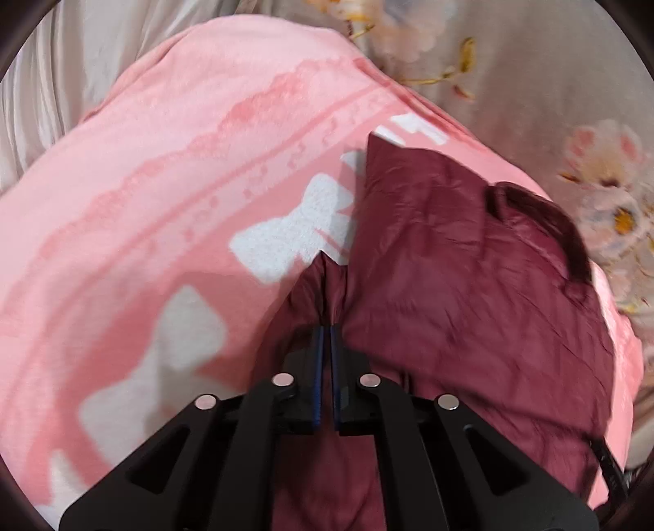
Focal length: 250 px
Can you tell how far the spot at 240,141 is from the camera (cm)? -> approx. 20.6 cm
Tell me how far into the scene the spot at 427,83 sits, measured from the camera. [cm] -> approx. 32.9 cm
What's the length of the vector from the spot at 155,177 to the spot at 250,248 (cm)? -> approx. 10.8 cm
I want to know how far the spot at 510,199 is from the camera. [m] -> approx. 0.255 m
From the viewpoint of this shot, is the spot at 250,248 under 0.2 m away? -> yes
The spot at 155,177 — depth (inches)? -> approx. 6.2 in
